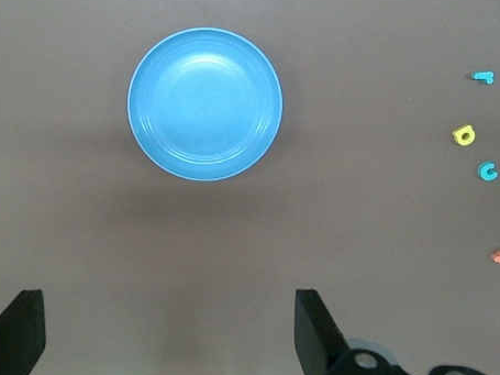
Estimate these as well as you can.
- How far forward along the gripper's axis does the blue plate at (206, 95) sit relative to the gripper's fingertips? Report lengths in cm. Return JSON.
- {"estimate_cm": 40.3}
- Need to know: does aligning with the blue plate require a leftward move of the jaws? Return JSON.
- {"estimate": false}
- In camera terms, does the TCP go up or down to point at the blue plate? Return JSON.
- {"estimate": "up"}
